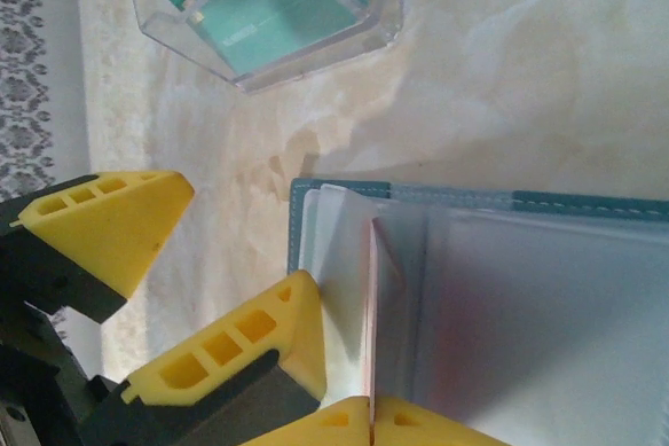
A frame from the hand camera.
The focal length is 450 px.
(1) Say the move that gets the fingers lined up with the card holder @ (550, 314). In centimeters, please. No need to be exact.
Solution: Right: 4 centimetres / up: 2 centimetres.
(2) From this vantage point, how far off is the card holder @ (550, 314)? In centimeters, please. No need to be exact.
Solution: Roughly 10 centimetres.
